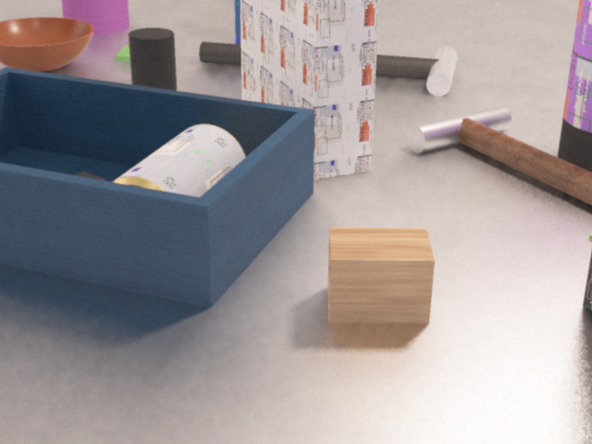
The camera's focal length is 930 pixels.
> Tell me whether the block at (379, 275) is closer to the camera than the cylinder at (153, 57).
Yes.
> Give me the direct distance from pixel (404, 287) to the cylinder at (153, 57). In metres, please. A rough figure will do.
0.51 meters.
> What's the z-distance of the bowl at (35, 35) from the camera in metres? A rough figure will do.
1.16 meters.
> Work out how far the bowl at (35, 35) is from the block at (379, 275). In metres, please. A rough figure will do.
0.73 meters.
